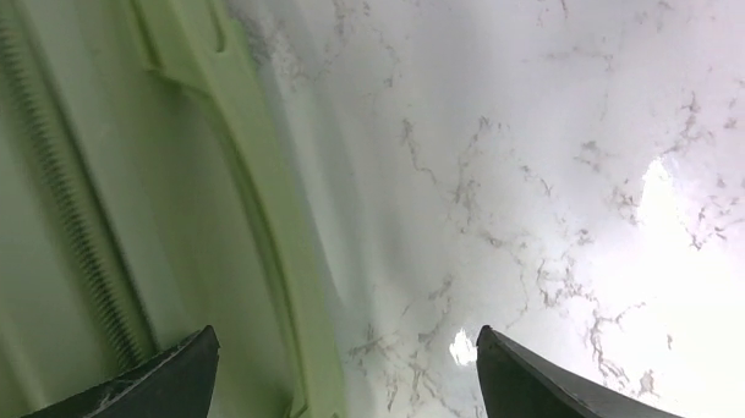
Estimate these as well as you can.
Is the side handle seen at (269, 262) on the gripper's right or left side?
left
